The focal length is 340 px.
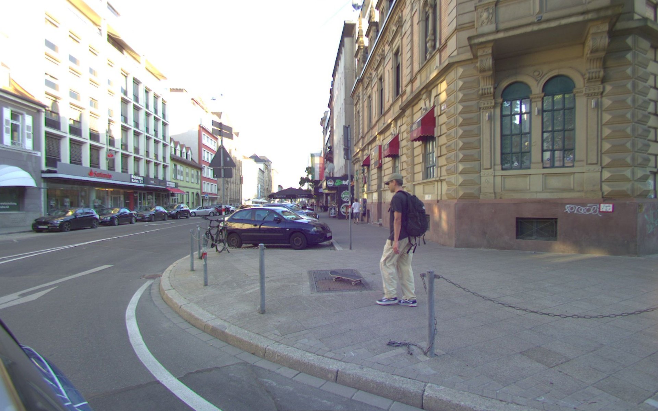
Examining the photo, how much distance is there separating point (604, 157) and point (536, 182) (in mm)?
1433

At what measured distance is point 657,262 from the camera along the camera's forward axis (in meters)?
6.92

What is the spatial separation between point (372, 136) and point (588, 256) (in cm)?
1496

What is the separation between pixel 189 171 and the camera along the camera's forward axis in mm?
56818

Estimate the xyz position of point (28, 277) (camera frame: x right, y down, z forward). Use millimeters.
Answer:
(-6654, 1608, 7713)

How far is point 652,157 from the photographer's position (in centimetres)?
763

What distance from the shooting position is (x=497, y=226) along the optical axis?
29.2 feet

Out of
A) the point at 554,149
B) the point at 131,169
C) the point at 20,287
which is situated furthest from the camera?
the point at 131,169

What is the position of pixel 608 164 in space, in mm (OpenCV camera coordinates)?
(6508, -884, 7815)

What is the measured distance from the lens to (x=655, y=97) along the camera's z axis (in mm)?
8151

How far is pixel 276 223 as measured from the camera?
11329mm

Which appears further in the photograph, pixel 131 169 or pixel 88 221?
pixel 131 169

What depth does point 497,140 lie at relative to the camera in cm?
899

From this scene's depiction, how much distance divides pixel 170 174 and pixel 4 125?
27.5m

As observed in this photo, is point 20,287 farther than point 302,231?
No

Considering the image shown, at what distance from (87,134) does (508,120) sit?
33401 millimetres

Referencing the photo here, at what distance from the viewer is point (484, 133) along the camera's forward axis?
9080 mm

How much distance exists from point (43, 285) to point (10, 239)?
1354 centimetres

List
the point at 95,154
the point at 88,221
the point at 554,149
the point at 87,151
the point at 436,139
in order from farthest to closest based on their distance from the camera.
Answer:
the point at 95,154 → the point at 87,151 → the point at 88,221 → the point at 436,139 → the point at 554,149

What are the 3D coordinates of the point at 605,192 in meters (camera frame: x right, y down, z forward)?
(6.48, -0.25, 7.87)

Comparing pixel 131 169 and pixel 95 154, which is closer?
pixel 95 154

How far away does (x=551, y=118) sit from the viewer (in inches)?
337

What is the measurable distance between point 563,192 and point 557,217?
0.60 meters
